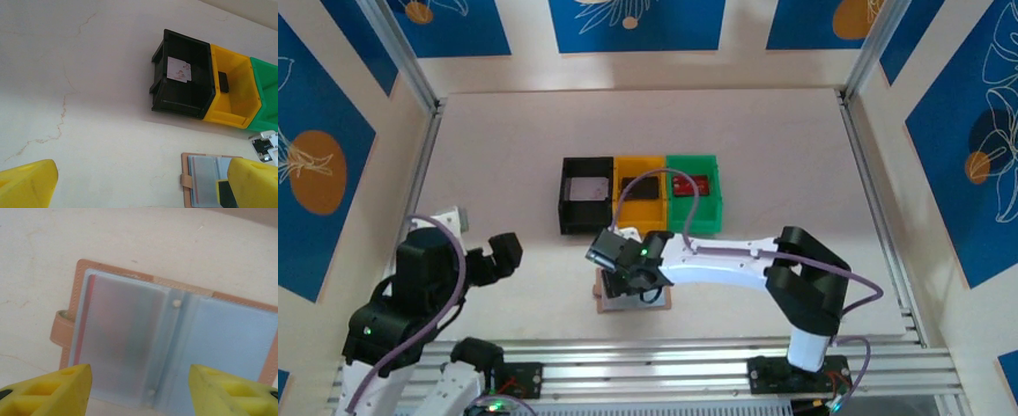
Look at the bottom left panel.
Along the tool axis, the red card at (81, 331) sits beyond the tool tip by 3.7 centimetres.
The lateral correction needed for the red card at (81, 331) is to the left.
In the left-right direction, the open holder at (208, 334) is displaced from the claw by 4.7 centimetres to the right.
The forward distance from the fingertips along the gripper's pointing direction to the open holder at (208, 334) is 3.0 centimetres.
